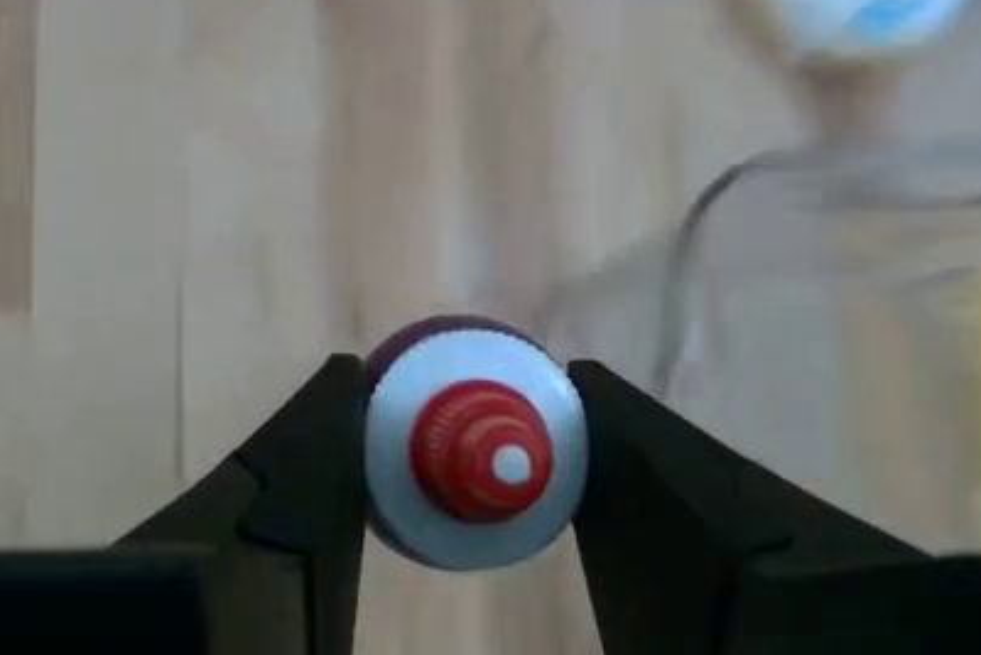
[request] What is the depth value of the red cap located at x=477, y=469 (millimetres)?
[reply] 84mm.
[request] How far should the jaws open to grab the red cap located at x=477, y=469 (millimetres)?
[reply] 15mm.
